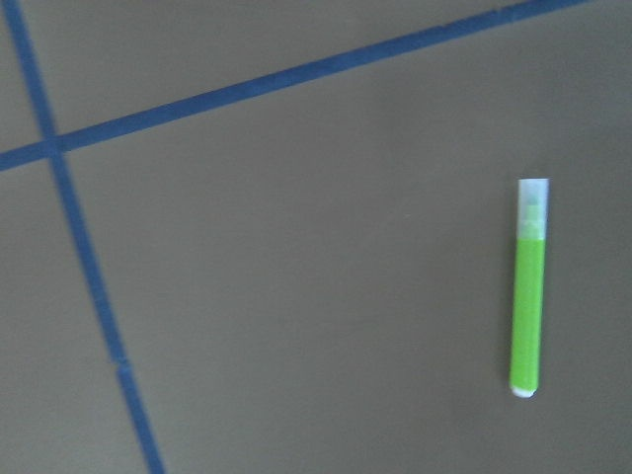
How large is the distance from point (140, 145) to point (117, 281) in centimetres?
8.3

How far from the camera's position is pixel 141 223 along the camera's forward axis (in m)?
0.27

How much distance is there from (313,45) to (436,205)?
0.12 meters

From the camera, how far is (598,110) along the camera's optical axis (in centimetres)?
27.4

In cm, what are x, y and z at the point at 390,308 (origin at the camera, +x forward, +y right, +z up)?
(28.5, 4.6, -4.3)

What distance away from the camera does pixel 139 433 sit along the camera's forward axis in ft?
0.95

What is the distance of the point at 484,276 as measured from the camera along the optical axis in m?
0.28

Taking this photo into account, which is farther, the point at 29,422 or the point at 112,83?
the point at 29,422

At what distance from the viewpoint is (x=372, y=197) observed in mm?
276

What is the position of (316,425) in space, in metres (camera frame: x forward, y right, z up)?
(0.292, 0.000, -0.118)

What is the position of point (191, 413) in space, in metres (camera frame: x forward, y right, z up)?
(0.289, -0.079, -0.109)

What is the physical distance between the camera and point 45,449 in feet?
0.95

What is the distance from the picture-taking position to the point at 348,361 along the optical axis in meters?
0.29

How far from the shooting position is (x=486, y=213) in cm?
27.9

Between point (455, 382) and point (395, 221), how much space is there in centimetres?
11.0

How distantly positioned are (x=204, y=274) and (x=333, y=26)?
0.537ft

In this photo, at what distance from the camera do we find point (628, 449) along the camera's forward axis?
0.987ft

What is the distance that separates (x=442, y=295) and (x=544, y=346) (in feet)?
0.24

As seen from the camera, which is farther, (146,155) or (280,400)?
(280,400)

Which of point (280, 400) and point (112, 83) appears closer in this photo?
point (112, 83)

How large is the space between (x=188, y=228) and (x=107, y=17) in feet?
0.42
